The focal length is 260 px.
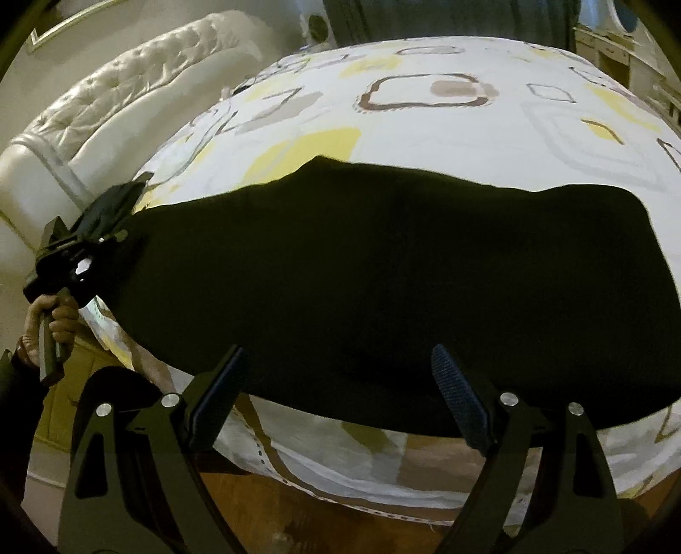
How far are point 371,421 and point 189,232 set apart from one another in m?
0.28

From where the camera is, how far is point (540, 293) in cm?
13.6

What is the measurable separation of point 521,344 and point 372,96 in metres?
0.49

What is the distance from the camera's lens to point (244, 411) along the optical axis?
18.8 cm

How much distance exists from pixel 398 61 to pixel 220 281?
80.3cm

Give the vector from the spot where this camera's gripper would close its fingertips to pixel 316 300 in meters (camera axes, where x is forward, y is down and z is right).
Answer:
(0.060, -0.018, -0.019)

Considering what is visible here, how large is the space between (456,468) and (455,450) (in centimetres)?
1.9

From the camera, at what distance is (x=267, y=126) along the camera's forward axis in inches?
19.00

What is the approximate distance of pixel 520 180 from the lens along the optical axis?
0.676 feet

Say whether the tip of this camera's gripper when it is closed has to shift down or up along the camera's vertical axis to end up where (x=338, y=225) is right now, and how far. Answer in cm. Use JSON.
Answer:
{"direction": "up", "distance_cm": 7.9}

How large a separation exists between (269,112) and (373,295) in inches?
24.00

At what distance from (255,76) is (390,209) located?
1437 mm

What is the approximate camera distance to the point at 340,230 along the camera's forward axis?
219mm

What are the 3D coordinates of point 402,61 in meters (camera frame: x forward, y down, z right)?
(0.580, -0.644, 0.185)

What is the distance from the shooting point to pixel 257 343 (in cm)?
18.2

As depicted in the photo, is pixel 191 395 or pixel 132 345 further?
pixel 132 345

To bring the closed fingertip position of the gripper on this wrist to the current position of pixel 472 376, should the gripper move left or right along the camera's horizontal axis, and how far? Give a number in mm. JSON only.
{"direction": "right", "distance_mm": 47}

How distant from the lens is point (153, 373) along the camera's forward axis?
255 mm

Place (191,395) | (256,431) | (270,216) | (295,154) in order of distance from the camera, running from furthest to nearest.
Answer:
(295,154) > (270,216) > (256,431) > (191,395)

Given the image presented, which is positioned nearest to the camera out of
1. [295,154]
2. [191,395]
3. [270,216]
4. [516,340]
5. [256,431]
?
[191,395]

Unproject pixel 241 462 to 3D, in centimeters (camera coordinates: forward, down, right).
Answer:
(24.2, 22.8, -12.0)

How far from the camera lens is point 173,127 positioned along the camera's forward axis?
0.80 meters

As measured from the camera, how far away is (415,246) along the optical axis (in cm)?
18.9

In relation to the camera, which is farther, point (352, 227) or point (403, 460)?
point (352, 227)

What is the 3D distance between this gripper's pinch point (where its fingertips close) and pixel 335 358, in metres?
0.04

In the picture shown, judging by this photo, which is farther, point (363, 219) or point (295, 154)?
point (295, 154)

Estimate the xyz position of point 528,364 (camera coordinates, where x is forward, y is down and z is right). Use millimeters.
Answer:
(118, 52, 111)
